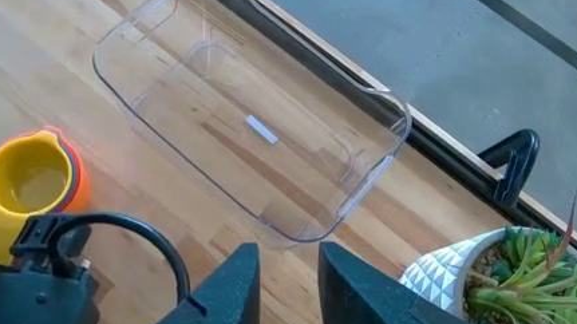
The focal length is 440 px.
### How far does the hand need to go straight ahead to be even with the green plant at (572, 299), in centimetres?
14.2 centimetres

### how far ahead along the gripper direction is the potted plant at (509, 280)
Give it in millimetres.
170 millimetres

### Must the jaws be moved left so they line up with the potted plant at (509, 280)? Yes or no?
No

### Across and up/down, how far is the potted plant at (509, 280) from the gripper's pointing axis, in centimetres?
Right 17.3 centimetres and down 11.5 centimetres

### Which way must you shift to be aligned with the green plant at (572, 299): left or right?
Right

